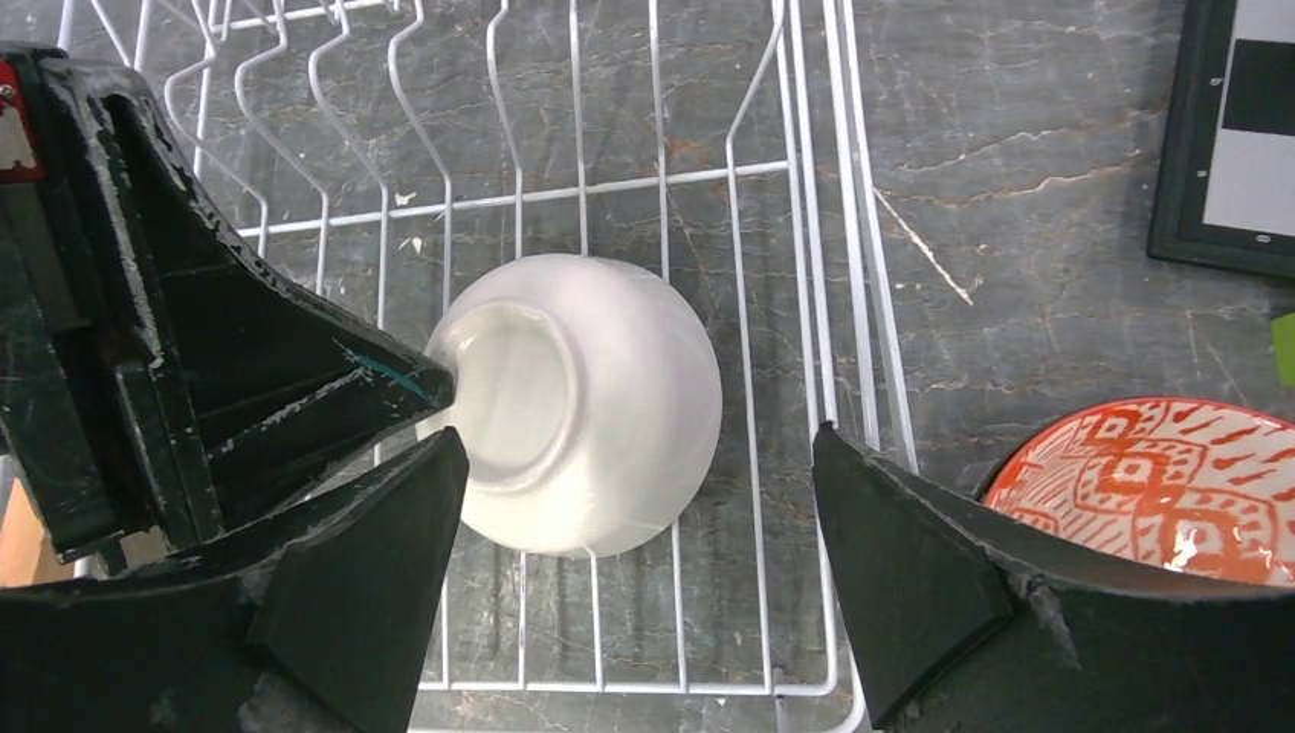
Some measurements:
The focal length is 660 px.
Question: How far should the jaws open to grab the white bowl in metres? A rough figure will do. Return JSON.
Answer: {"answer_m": 0.08}

